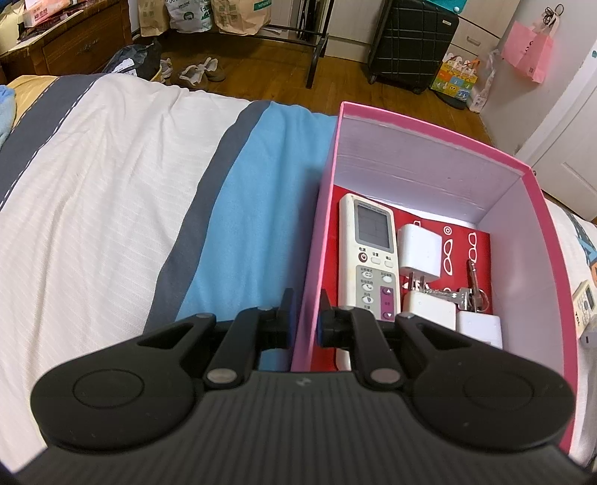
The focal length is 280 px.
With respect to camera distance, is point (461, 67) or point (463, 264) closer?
point (463, 264)

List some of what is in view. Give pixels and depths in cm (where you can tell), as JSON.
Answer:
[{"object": "black suitcase", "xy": [410, 41], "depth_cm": 105.9}, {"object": "white remote", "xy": [368, 257], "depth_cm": 21.5}, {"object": "striped bedspread", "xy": [93, 224], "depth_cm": 23.6}, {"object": "pink box", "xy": [429, 127]}]

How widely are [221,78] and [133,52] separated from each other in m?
0.512

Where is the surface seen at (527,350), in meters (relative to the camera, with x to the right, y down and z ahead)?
(0.205, 0.106, 0.174)

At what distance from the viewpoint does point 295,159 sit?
0.314 metres

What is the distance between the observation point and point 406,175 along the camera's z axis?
258 millimetres

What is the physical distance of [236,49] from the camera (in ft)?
4.225

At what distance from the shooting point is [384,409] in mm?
49

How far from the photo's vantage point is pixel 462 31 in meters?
1.081

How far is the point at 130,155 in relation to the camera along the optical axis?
0.286 m

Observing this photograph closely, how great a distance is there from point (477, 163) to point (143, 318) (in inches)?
13.27

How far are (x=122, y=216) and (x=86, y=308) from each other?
4.02 inches

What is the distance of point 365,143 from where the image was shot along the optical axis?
0.239 m

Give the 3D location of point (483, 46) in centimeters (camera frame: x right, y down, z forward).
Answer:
(110.1, -112.6, 112.0)

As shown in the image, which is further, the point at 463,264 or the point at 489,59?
the point at 489,59

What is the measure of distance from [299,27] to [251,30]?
0.478 m

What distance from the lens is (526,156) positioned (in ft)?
3.457

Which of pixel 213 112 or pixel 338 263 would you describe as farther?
pixel 213 112
